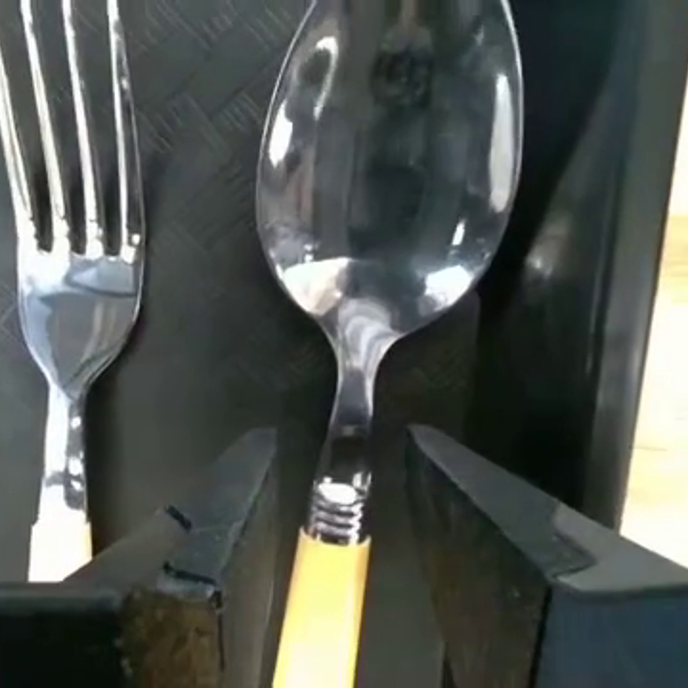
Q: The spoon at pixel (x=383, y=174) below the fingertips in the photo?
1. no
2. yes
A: 1
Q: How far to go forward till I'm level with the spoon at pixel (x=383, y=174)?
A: 0.005 m
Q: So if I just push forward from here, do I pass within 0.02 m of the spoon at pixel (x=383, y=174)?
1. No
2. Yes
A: 1
